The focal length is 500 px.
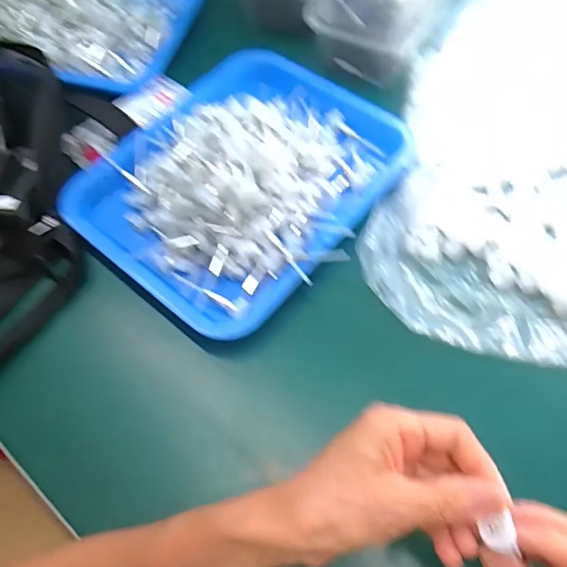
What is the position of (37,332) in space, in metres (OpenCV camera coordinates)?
(-0.210, 0.042, 0.422)

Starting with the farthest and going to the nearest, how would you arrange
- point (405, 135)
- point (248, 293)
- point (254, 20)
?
point (254, 20) > point (405, 135) > point (248, 293)

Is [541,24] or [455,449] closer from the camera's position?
[455,449]

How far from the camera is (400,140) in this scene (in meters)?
0.489

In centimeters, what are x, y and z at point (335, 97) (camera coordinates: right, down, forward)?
(5.3, -19.1, 50.7)

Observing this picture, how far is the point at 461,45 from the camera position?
21.66 inches

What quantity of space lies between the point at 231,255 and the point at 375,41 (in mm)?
283

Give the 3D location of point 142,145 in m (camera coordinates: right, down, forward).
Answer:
(-0.134, -0.131, 0.467)

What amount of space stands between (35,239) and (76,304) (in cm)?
6.6

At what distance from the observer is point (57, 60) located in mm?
524

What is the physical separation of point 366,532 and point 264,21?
0.596 metres

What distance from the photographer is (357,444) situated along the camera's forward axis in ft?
0.848

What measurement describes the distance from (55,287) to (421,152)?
0.363 m

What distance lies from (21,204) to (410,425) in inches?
14.40

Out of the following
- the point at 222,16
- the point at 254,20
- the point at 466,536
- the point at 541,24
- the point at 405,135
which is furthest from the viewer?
the point at 222,16

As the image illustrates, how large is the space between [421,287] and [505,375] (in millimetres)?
99

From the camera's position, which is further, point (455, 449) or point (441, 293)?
point (441, 293)

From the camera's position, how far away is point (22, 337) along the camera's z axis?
41.6 centimetres

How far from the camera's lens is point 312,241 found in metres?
0.428

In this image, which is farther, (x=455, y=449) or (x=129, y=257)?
(x=129, y=257)

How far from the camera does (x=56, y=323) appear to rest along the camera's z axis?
0.427 metres

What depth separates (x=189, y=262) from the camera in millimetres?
426

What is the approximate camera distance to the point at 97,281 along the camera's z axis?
441 mm
